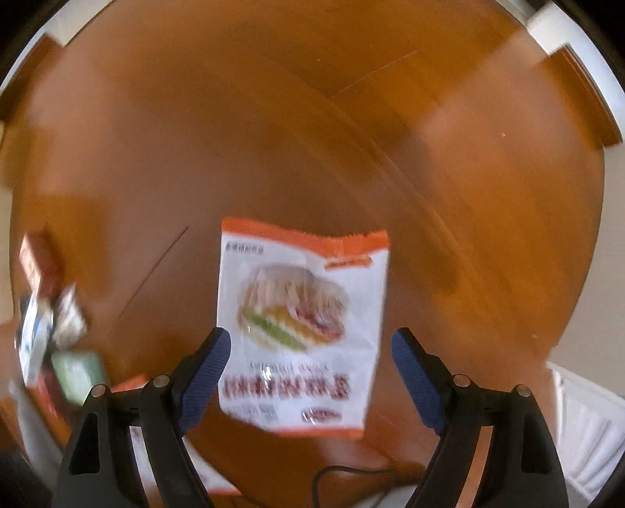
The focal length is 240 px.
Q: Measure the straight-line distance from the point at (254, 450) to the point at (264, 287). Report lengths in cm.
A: 14.6 cm or so.
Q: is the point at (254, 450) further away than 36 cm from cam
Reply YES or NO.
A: NO
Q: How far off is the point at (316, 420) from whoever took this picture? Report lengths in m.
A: That's 0.152 m.
